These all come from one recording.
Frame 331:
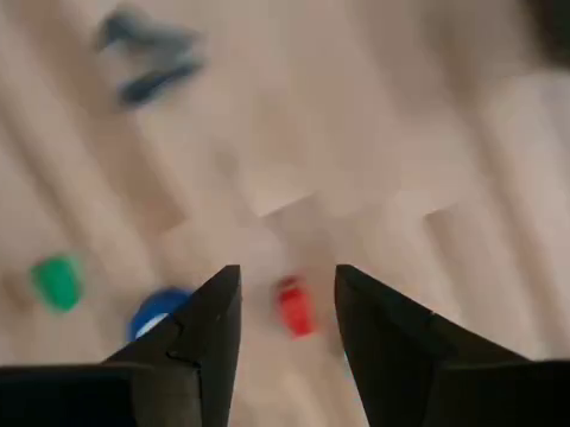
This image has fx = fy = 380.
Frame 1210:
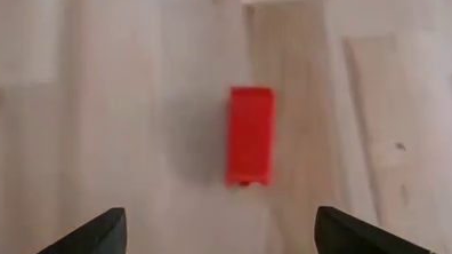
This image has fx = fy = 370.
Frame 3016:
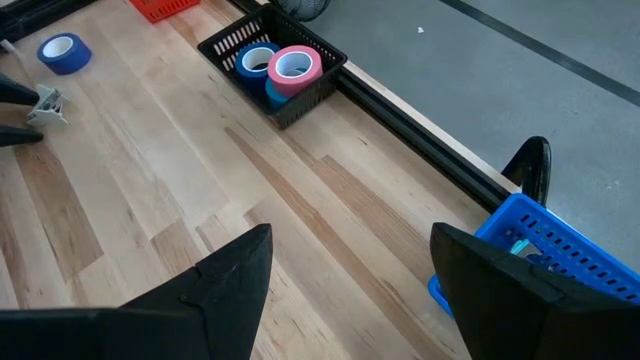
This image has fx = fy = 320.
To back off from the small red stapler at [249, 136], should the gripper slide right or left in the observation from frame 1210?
left
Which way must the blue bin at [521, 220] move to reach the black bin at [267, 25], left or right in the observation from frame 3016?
left
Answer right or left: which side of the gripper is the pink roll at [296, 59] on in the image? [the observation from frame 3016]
left
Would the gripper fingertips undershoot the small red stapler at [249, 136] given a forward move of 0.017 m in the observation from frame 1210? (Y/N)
Y
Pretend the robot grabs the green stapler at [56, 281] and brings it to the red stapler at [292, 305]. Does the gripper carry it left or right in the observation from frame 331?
right
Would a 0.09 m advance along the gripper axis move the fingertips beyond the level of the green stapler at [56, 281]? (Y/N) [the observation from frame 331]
N
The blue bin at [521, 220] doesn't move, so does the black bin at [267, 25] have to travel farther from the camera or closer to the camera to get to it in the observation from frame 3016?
closer
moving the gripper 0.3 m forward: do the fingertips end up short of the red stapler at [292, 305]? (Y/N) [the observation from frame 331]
N
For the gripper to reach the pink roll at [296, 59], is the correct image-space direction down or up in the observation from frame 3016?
up
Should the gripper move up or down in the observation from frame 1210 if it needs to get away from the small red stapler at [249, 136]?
down
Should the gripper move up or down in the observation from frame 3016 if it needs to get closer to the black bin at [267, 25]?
up
